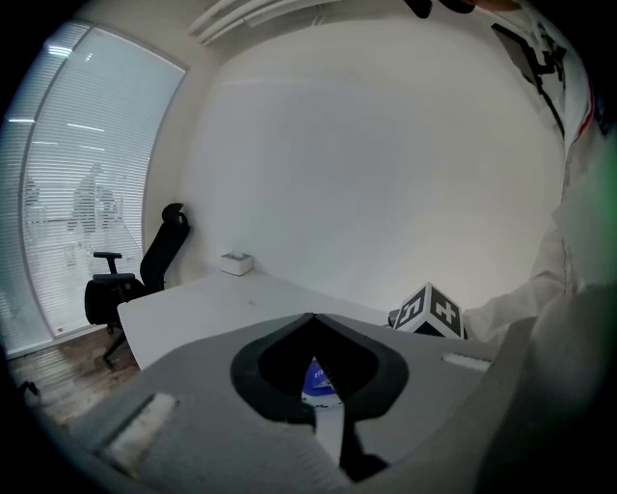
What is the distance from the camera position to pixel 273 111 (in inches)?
23.62

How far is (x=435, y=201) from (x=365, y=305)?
47.9cm

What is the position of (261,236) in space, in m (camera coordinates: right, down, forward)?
(-0.235, -0.031, 0.685)

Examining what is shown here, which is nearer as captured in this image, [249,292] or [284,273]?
[249,292]

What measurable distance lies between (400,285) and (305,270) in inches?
15.41

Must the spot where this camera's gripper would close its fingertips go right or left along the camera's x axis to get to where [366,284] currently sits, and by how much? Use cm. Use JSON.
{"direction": "right", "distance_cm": 21.4}

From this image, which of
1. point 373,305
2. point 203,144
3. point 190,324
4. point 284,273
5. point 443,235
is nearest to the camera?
point 190,324

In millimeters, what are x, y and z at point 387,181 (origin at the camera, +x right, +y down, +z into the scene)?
(282, -225, 473)

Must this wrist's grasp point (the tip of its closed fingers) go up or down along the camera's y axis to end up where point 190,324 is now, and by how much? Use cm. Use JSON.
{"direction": "down", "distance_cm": 15.4}

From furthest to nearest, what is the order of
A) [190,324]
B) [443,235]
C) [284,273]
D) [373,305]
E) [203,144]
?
[203,144]
[284,273]
[373,305]
[443,235]
[190,324]

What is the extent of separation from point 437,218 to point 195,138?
167.4cm

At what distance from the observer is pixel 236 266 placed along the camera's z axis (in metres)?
0.61

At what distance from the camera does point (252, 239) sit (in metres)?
0.71

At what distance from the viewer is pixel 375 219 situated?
1.650 feet

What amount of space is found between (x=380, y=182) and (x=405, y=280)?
376 mm

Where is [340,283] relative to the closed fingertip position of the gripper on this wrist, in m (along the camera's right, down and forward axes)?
(0.117, 0.109, 0.463)

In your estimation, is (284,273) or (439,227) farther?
(284,273)

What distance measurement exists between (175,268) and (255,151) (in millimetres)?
1319

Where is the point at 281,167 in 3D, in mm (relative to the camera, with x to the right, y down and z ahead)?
(-132, -347, 613)

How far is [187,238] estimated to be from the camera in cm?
95.7

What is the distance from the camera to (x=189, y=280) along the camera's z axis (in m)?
1.01

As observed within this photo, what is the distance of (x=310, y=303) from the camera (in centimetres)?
51.5

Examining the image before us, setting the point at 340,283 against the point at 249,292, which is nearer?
the point at 249,292

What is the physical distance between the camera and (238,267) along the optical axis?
60.6 centimetres

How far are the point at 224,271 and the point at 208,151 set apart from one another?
848 millimetres

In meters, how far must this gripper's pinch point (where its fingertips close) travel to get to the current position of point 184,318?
0.41

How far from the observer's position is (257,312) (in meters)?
0.41
